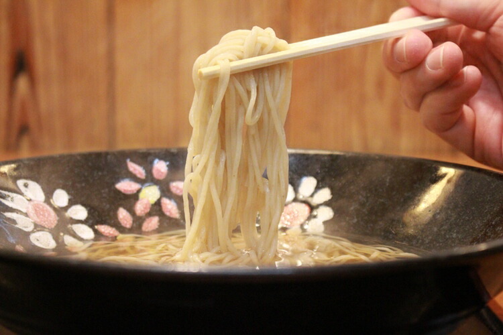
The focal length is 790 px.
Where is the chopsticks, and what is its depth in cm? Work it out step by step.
Location: (332, 44)
Edge pixels: (198, 74), (455, 22)
Apparent span = sqrt((455 - 198)^2 + (74 - 22)^2) = 262 px
Actual span ≈ 13.5 cm
Distance from the camera = focal length * actual span / apparent span = 790 * 13.5 / 262 = 40.7 cm
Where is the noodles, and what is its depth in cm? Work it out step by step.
Location: (237, 177)
Edge pixels: (231, 265), (255, 27)
Apparent span = sqrt((255 - 231)^2 + (265 - 27)^2) = 239 px
Actual span ≈ 12.5 cm
Distance from the camera = focal length * actual span / apparent span = 790 * 12.5 / 239 = 41.3 cm
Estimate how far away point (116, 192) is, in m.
0.47
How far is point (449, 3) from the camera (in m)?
0.44
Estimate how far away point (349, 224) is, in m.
0.47
